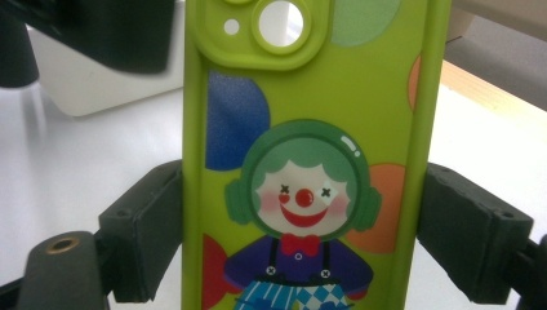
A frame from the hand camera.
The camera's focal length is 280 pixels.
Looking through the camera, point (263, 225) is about 8.6 cm away.
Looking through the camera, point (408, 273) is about 9.0 cm away.
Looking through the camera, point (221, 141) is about 8.3 cm away.
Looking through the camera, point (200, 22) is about 7.6 cm away.
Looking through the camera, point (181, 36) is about 28.0 cm away.
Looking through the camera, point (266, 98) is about 8.1 cm away.
